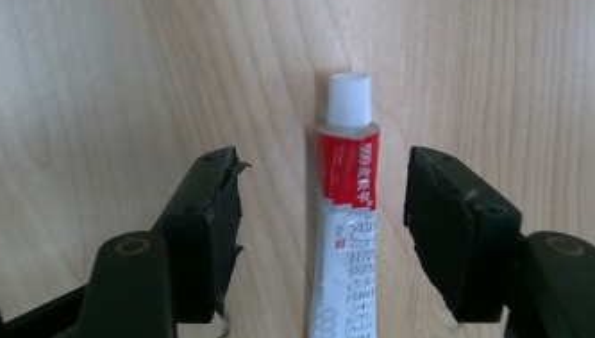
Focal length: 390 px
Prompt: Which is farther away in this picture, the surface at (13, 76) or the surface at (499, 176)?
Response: the surface at (499, 176)

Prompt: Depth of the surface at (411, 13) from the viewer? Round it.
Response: 0.13 m

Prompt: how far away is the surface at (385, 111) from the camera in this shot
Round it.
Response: 0.15 m

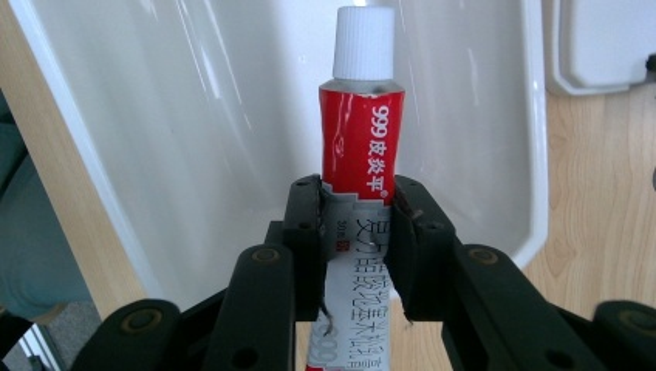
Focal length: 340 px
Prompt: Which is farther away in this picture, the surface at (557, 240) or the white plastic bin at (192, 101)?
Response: the surface at (557, 240)

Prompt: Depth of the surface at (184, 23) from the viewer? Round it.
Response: 0.23 m

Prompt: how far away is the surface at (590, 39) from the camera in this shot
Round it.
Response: 0.23 m

